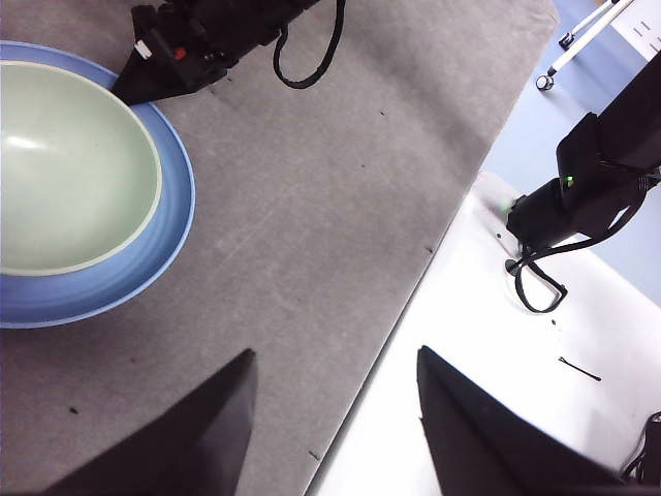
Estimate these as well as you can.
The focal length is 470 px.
(1) Estimate the camera's range to the spot at 119,475. Round it.
Solution: 3 inches from the camera.
(2) distance camera the spot at 404,29
Round it.
Solution: The depth is 23 inches.
(3) From where this photo was taken, how far away is the grey mat at 310,207? Round it.
Solution: The camera is 16 inches from the grey mat at 310,207.
(4) depth of the bowl at 62,165
Round it.
Solution: It's about 13 inches away.
(5) Let me know the depth of the spot at 489,289. Round it.
Solution: Looks like 19 inches.
(6) Nearer to camera: the spot at 338,132, or the spot at 42,290?
Solution: That would be the spot at 42,290.
(7) Give the depth of the spot at 209,301 relative to the camera. Round it.
Solution: 14 inches, roughly.
(8) What's the distance to the spot at 427,70 from the camera position? Round it.
Solution: Approximately 23 inches.
